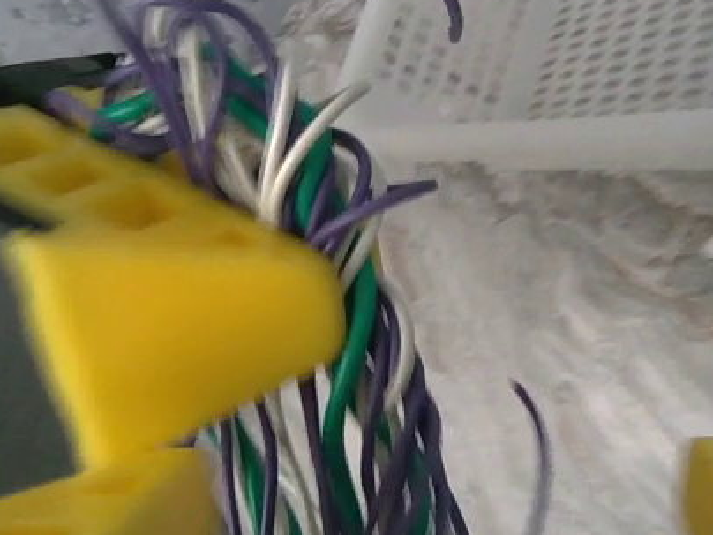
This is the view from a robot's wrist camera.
Query: Give me the range from the camera to point column 387, row 519.
Result: Approximately 104 mm.
Query: Seen from the camera, which is farther off, point column 597, row 45 or point column 378, row 408?
Result: Point column 597, row 45.
Query: Give the 3D distance separating point column 387, row 519 and point column 122, row 140.
Result: Approximately 69 mm.
Query: For this image, is the camera closer to point column 46, row 274 or not, when compared with point column 706, row 366?
Result: Yes.
Query: Range to point column 122, row 140?
Result: Approximately 108 mm.
